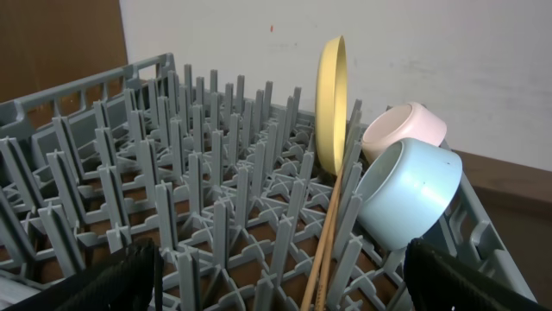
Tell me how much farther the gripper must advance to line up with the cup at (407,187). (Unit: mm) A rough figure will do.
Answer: 132 mm.
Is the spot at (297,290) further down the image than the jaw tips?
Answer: Yes.
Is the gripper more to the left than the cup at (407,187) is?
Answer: Yes.
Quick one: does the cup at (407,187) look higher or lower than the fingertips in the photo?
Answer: Higher.
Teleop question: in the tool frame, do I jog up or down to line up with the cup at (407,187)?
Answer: Down.
